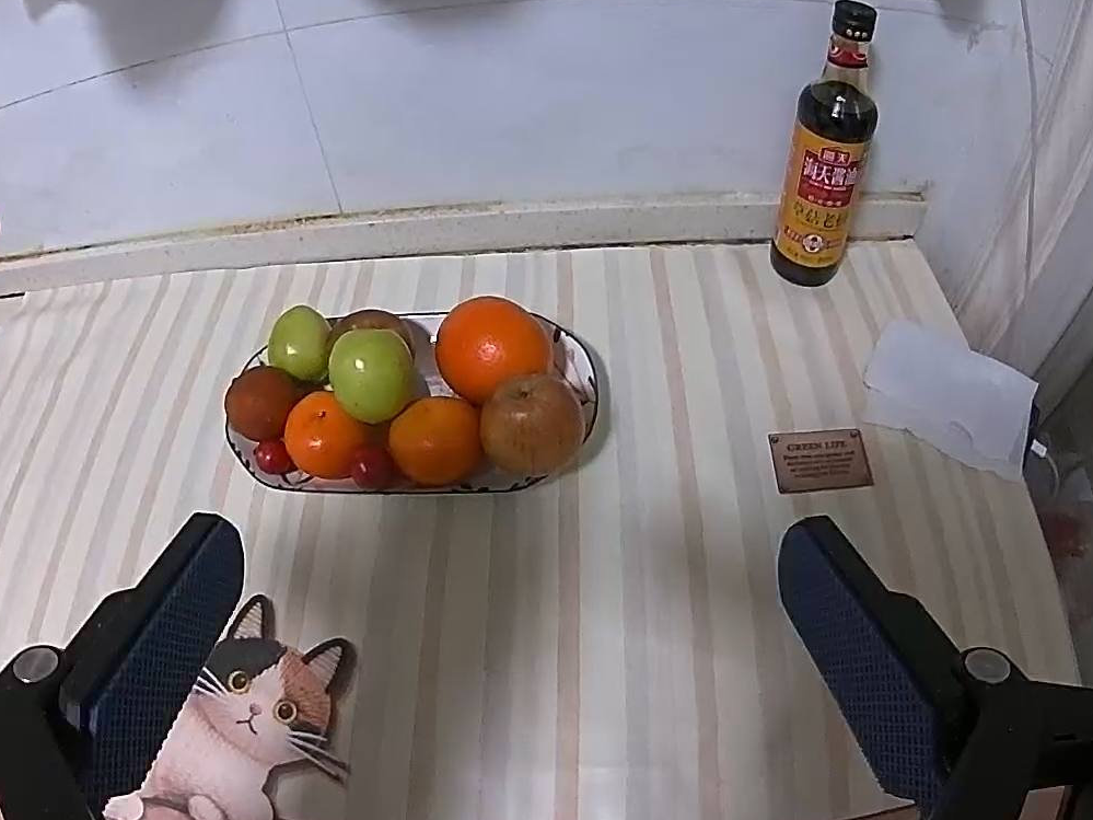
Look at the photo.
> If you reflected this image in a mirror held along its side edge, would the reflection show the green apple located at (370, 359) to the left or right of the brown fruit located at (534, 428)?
right
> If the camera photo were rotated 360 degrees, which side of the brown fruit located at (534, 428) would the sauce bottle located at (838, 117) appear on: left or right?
right
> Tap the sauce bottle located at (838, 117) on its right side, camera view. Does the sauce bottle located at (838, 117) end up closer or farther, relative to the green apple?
closer
